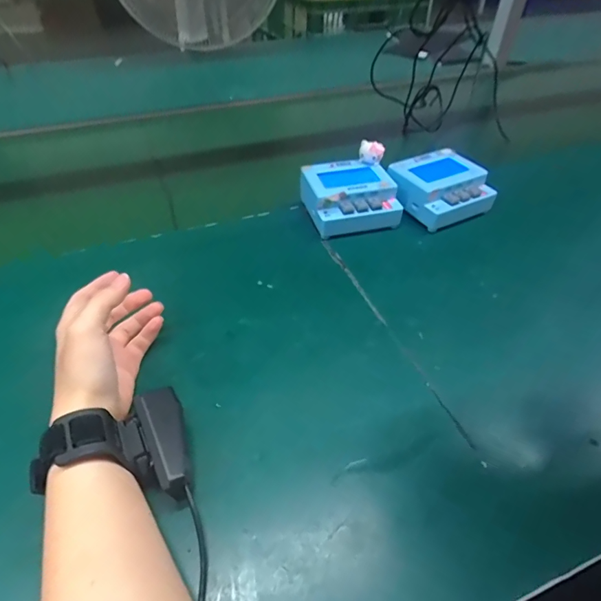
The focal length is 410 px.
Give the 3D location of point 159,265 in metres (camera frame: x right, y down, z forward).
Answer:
(-0.156, -0.039, 0.459)

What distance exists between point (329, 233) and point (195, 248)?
0.16m

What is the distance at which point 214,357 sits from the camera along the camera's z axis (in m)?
0.37

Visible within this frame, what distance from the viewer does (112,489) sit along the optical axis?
243 millimetres

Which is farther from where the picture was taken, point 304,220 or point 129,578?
point 304,220

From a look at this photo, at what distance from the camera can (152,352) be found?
0.37m

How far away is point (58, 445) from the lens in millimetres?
244

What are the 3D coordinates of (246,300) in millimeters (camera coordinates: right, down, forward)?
(-55, 0, 425)

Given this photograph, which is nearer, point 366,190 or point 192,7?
point 366,190

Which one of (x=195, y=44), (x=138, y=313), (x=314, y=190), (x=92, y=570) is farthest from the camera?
(x=195, y=44)

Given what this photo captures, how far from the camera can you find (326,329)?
0.40m

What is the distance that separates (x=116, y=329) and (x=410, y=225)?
1.148ft

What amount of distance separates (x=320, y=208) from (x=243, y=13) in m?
0.94

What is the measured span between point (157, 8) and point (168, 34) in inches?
2.54

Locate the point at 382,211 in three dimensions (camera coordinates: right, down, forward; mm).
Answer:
(97, -105, 487)

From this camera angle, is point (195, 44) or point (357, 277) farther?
point (195, 44)

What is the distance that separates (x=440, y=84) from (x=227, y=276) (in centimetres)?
82.1

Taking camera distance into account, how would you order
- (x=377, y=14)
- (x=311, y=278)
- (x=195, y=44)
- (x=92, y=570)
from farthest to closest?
(x=377, y=14) > (x=195, y=44) > (x=311, y=278) > (x=92, y=570)

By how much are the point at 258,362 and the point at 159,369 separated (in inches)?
3.35

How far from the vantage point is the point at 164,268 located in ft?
1.49

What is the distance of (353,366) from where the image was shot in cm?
37.0

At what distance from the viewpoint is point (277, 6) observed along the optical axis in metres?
1.50

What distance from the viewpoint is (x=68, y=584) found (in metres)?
0.20
